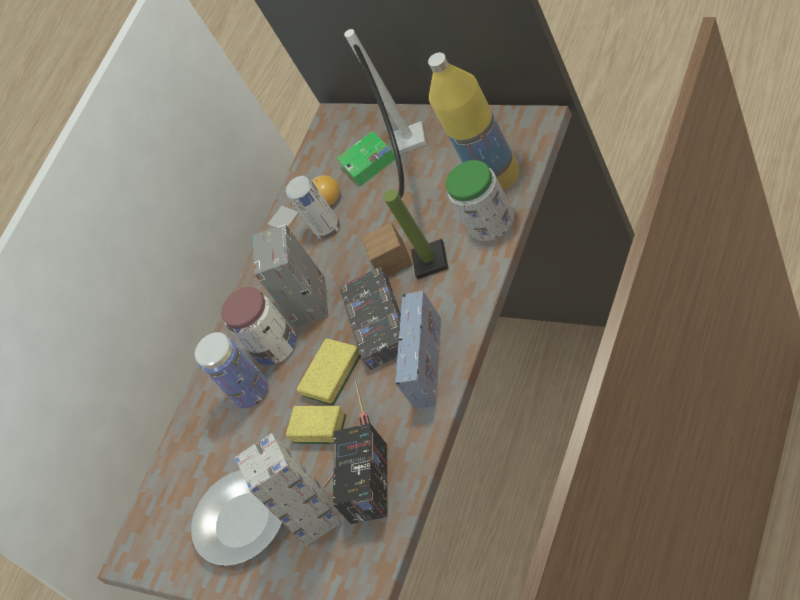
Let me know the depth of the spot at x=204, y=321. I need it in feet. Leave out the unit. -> 9.1
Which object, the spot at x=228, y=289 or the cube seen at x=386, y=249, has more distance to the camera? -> spot at x=228, y=289
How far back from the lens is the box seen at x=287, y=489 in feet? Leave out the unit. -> 6.7
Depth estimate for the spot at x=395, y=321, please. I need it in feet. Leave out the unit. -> 7.6
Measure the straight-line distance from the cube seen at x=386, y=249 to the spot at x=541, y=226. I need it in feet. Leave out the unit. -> 2.0
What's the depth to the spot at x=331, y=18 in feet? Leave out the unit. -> 8.3
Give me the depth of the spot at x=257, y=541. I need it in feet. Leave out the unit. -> 7.2
